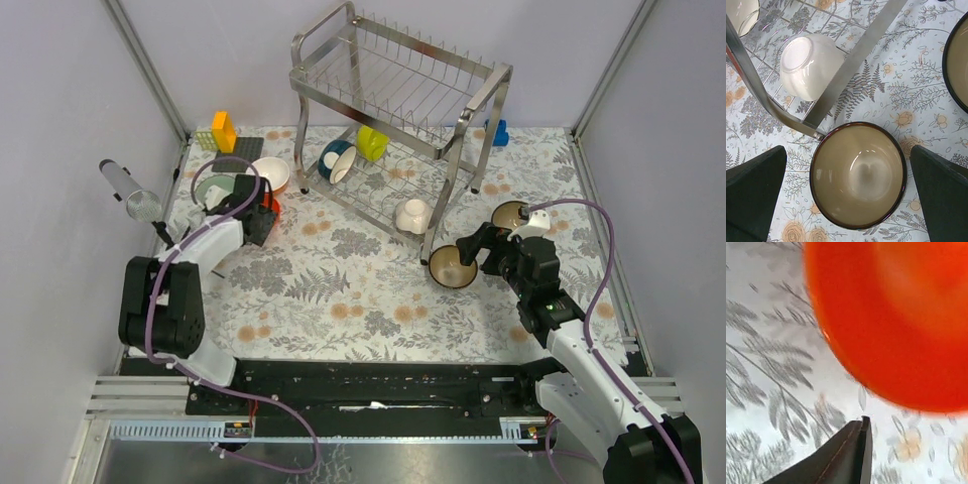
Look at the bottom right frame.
Q1. How far is the spot at 828,395 from me, looking through this camera? No need to be exact.
A1. About 202 millimetres.

Q2. The orange bowl @ 948,256 is how far from the camera? No need to be exact.
A2. About 165 millimetres.

Q3. Let me check the distance from the spot at 808,353 to the spot at 916,314. No need to be exact.
A3. About 52 millimetres.

Q4. What's the camera depth reading for the spot at 765,292? No need to be exact.
A4. About 182 millimetres.

Q5. Give me the depth of the spot at 916,314. No need to be exact.
A5. About 167 millimetres.

